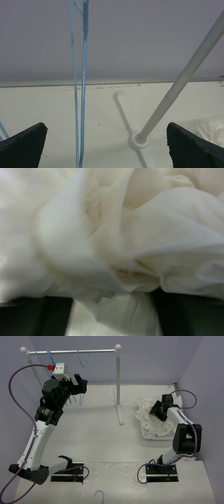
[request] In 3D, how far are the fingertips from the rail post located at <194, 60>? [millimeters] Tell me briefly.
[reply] About 259 mm.
